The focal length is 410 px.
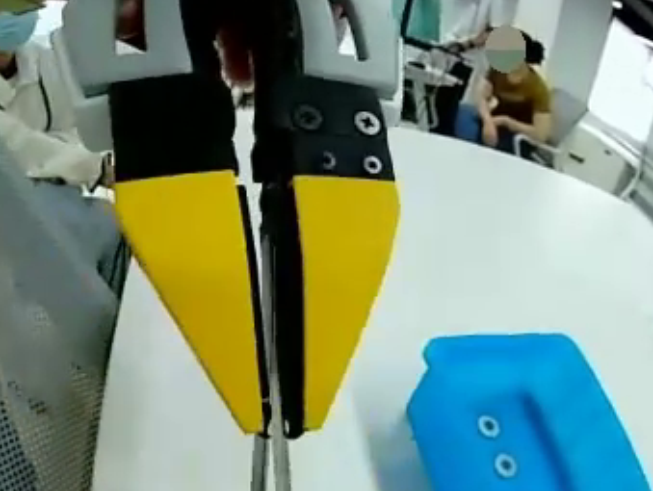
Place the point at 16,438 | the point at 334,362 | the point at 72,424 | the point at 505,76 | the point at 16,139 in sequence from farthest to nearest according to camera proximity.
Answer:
1. the point at 505,76
2. the point at 16,139
3. the point at 72,424
4. the point at 16,438
5. the point at 334,362

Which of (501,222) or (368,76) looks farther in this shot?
(501,222)

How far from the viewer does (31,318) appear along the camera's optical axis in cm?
19.8

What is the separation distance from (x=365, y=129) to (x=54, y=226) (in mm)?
207

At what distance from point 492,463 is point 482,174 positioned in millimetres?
514

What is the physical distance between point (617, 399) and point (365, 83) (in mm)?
345

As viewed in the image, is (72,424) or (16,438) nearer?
(16,438)

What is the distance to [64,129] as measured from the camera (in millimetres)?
804

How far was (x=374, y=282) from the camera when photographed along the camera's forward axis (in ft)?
0.230

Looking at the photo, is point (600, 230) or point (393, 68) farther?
point (600, 230)

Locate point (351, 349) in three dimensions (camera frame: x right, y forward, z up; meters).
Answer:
(0.004, 0.068, -0.018)

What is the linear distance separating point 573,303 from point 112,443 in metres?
0.424

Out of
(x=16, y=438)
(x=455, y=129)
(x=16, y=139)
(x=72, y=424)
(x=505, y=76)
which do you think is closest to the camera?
(x=16, y=438)

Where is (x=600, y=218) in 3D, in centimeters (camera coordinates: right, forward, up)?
(52.6, 66.3, 9.2)

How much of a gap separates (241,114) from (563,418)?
0.592 metres

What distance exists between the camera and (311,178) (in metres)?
0.070

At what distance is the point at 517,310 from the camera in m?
0.329

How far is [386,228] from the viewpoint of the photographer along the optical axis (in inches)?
2.82

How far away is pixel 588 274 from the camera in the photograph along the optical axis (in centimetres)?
44.1

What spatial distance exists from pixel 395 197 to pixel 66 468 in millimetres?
249

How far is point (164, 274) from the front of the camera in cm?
6.0

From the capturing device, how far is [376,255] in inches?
2.78

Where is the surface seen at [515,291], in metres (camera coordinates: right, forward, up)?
(0.178, 0.354, -0.033)
